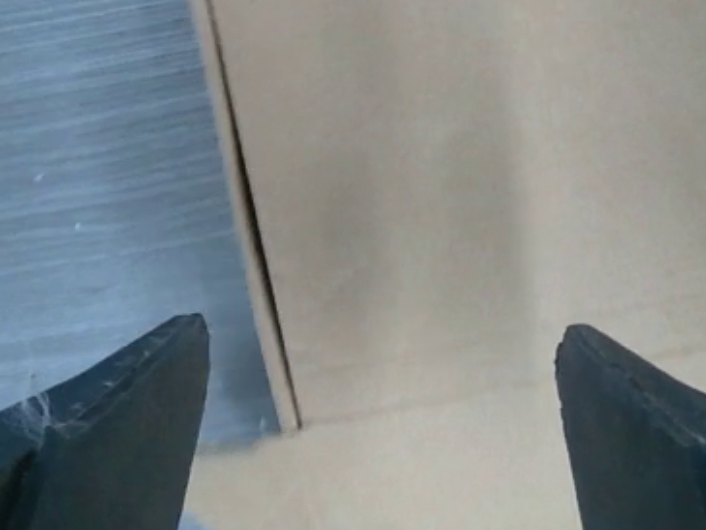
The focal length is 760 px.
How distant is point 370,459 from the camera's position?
22.9 cm

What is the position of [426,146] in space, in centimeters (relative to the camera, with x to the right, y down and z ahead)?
(2.1, -3.4, 21.5)

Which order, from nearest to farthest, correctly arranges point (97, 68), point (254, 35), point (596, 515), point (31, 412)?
point (31, 412)
point (596, 515)
point (254, 35)
point (97, 68)

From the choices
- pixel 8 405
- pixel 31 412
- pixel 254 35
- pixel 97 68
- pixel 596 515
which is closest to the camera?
pixel 31 412

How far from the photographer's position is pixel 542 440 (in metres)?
0.227

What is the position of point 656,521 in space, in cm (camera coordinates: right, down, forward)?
(3.8, 3.2, 9.4)

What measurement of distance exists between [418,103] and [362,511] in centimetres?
12.4

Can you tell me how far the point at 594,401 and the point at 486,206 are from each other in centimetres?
10.5

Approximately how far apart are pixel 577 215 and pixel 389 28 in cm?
7.6

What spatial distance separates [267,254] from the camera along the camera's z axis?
221 mm

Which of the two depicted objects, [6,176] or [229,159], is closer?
[229,159]

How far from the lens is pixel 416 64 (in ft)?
0.695

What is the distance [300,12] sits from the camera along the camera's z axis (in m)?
0.210

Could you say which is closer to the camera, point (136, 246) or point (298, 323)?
point (298, 323)

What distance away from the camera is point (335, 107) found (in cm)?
21.4

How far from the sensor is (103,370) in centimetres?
11.6

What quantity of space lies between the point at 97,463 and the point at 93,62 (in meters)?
0.210

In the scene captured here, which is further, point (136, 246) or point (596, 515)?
point (136, 246)

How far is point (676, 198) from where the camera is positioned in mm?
217

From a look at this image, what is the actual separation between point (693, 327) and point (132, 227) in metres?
0.195

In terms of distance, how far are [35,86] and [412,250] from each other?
15.5 cm

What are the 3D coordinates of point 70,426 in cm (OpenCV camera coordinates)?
(-3.4, 1.9, 9.3)

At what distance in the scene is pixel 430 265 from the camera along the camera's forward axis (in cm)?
22.0
